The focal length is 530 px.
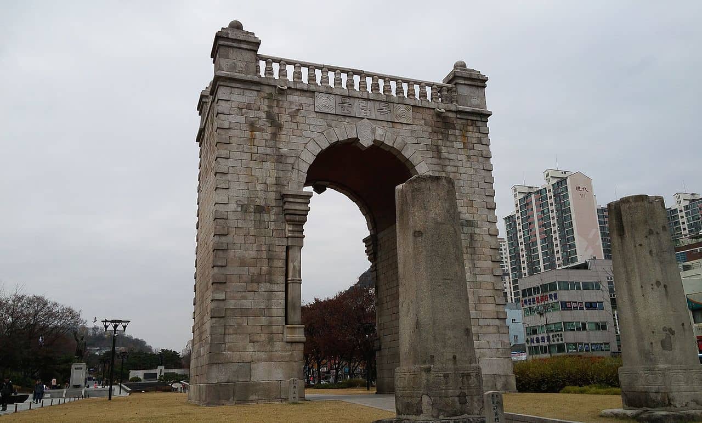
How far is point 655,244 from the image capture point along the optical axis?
29.8 ft

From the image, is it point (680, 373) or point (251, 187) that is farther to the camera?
point (251, 187)

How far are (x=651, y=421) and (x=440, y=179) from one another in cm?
481

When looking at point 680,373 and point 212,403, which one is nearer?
point 680,373

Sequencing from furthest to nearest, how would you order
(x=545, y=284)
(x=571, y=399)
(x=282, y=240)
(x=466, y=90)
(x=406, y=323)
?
(x=545, y=284), (x=466, y=90), (x=282, y=240), (x=571, y=399), (x=406, y=323)

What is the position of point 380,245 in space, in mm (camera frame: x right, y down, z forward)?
(1175, 1361, 21250)

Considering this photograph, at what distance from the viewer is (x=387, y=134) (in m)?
17.4

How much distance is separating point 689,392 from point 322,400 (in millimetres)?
9659

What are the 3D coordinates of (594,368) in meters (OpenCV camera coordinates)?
(7.67, 4.95, 16.73)

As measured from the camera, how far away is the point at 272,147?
52.9 ft

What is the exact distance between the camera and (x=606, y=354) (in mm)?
55344

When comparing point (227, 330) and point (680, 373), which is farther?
point (227, 330)

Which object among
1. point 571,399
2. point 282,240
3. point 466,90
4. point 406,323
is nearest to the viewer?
point 406,323

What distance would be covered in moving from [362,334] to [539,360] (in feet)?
68.7

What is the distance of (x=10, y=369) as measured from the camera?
48.1m

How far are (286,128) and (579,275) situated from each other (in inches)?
1957

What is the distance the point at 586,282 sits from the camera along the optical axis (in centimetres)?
5722

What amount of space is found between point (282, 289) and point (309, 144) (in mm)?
4606

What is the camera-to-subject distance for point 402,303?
7.75 meters

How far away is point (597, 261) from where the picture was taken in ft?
198

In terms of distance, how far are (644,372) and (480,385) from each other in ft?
11.2

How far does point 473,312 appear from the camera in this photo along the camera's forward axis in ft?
54.6

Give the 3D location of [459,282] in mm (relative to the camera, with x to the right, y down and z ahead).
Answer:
(1521, 988, 7414)
